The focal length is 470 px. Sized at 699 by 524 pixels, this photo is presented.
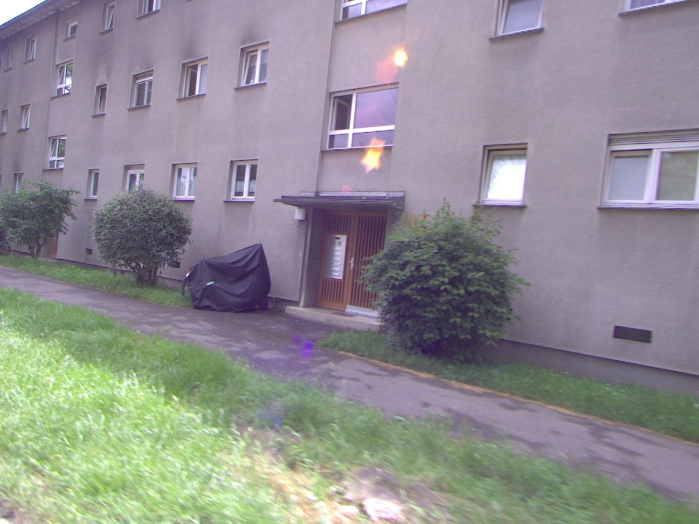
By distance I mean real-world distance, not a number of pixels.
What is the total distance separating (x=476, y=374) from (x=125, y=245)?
7.81 m

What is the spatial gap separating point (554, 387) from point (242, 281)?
6178 mm

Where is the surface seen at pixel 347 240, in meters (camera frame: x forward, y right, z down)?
(10.21, -0.05, -0.45)

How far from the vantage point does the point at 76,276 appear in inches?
455

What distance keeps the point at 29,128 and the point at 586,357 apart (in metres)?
21.2

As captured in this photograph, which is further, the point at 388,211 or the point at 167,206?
the point at 167,206

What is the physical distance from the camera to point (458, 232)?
6.31 metres

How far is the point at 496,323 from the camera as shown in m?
6.42

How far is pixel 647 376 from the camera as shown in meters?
6.88

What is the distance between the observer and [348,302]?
10.2 m

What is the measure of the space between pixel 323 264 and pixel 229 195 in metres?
3.23

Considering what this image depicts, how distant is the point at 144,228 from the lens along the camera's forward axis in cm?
1010

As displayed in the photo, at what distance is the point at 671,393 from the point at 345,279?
231 inches

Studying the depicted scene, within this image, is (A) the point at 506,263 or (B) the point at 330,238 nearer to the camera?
(A) the point at 506,263

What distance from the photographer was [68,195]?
49.3 ft

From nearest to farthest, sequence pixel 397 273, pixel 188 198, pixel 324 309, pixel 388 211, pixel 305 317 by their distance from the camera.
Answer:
pixel 397 273 < pixel 388 211 < pixel 305 317 < pixel 324 309 < pixel 188 198

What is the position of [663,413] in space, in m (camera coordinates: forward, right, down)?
(5.27, 3.35, 1.57)

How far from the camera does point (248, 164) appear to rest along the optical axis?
11.7 m

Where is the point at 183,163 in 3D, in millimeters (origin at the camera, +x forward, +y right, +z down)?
(12839, -4602, -2618)

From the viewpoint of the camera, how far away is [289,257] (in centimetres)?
1053

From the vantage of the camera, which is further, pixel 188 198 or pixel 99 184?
pixel 99 184

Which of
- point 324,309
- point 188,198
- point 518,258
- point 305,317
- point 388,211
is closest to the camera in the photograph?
point 518,258

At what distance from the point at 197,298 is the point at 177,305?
55 cm
